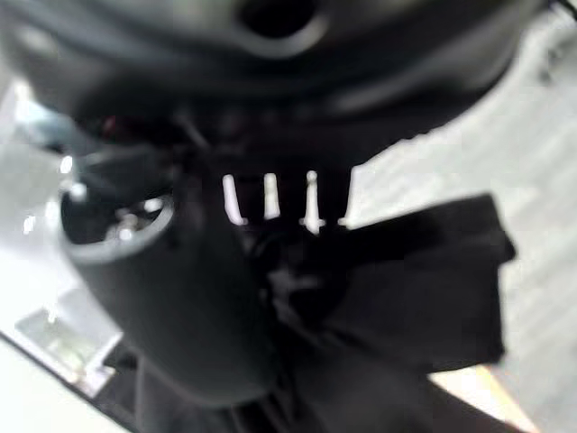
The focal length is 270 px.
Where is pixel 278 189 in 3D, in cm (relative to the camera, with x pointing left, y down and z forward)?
(0.4, -1.6, 11.9)

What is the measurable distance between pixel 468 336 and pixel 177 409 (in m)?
0.112

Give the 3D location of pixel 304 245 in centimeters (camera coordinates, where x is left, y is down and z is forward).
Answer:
(-0.7, 0.8, 10.8)

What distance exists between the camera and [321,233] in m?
0.118

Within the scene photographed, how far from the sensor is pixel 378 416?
100 millimetres

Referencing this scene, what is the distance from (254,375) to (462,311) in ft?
0.227

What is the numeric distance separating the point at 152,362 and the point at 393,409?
8.6 centimetres

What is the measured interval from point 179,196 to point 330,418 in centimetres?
9.7

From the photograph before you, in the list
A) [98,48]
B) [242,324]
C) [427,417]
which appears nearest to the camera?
[98,48]

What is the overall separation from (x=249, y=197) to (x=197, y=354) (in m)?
0.069

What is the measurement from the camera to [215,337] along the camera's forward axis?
6.9 centimetres

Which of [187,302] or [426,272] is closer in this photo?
[187,302]

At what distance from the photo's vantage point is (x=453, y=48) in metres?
0.047

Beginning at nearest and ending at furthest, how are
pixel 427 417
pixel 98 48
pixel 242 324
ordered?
pixel 98 48
pixel 242 324
pixel 427 417

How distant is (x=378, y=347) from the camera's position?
9.7 centimetres

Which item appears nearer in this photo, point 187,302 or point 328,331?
point 187,302

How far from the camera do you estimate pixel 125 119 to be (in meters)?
0.056

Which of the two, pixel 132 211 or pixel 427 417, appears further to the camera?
pixel 427 417

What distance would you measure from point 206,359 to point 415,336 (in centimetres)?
6.9

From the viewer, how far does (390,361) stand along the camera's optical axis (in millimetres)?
98

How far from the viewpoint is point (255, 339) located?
0.079m

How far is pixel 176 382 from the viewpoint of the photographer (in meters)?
0.073

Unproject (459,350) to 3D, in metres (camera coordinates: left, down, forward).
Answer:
(-0.054, 0.039, 0.086)
